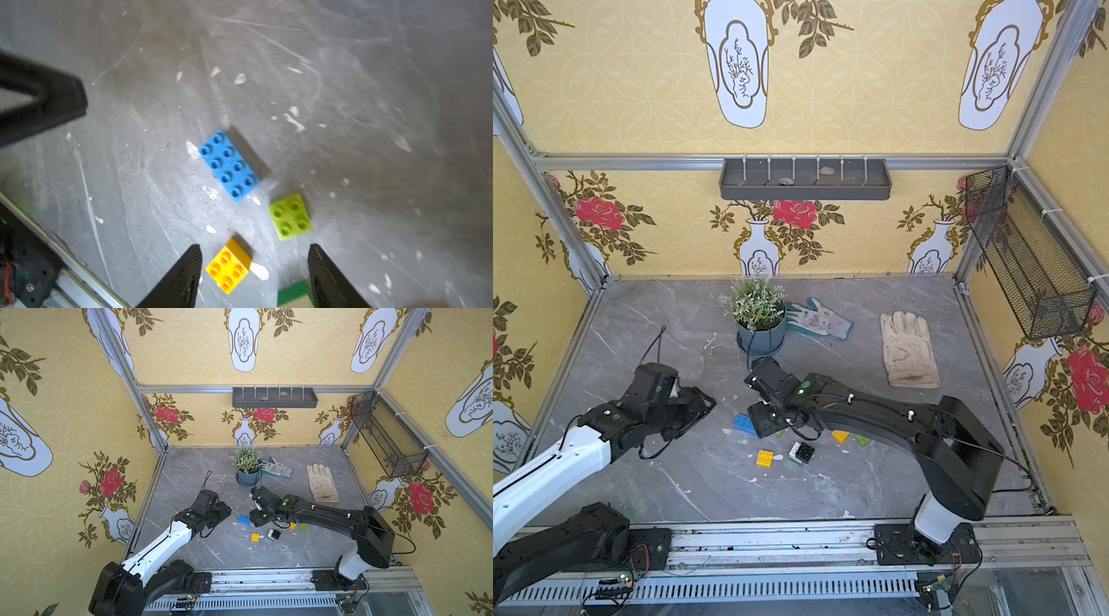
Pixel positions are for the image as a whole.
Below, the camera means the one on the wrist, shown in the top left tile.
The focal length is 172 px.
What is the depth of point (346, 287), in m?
0.064
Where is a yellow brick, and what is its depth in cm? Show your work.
Pixel: (228, 266)
Opposite edges: (217, 254), (243, 278)
Apparent size = √((243 - 217)² + (278 - 254)²) = 35 px
Real size ≈ 3.2 cm
Depth = focal length × real size / apparent size = 172 × 3.2 / 35 = 15.7 cm
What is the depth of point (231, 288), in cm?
16.6
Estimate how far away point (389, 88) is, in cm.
16.3
